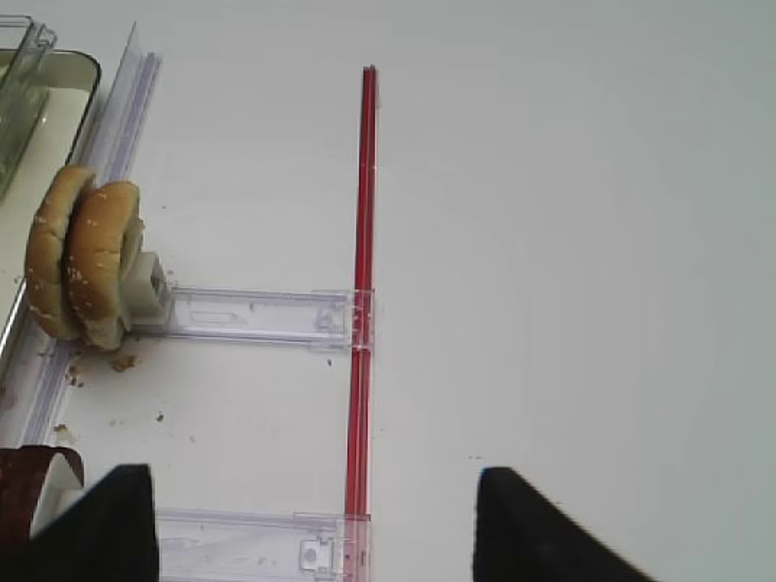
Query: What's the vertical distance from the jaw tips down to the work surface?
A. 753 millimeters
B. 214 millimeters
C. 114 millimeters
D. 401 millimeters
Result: B.
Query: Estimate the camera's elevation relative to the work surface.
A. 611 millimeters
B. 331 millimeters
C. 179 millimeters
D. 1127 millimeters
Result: B.
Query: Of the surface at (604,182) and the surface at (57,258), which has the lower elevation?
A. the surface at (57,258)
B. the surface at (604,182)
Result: B.
